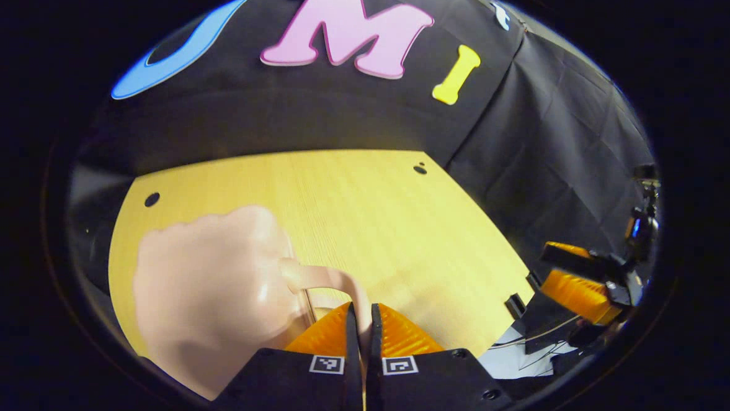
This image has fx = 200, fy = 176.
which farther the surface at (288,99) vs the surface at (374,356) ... the surface at (288,99)
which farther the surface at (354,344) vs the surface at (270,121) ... the surface at (270,121)
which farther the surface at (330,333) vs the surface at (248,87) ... the surface at (248,87)
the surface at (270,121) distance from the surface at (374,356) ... 53.9 centimetres
